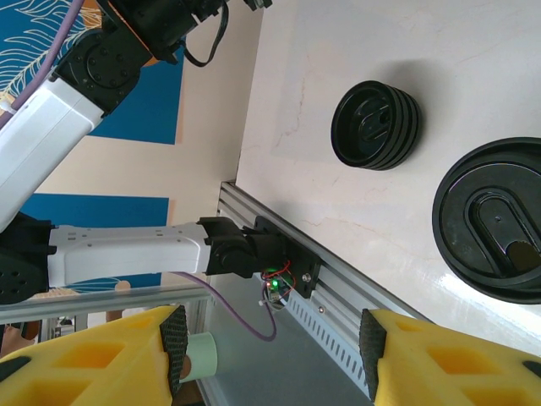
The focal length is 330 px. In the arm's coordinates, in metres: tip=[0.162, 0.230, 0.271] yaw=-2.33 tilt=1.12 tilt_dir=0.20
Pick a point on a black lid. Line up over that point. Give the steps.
Black lid: at (487, 207)
Spot straight below the gripper: (514, 282)
Gap right in the picture ≈ -0.012 m
Gap up in the picture ≈ 0.039 m
Picture right, in the arm's axes = (cos(yaw), sin(yaw)) = (cos(-2.33), sin(-2.33)) = (-0.688, -0.725)
Picture up, in the arm's axes = (-sin(yaw), cos(yaw)) = (0.725, -0.688)
Move = gap right × picture right + gap up × picture up = -0.012 × (-0.688, -0.725) + 0.039 × (0.725, -0.688) = (0.037, -0.018) m
Goal = tip + move = (0.162, 0.230) + (0.037, -0.018) = (0.199, 0.212) m
Distance to move = √(0.037² + (-0.018)²) = 0.041 m
Lined up before moving (within 0.02 m)? 0.041 ≥ 0.02, so no
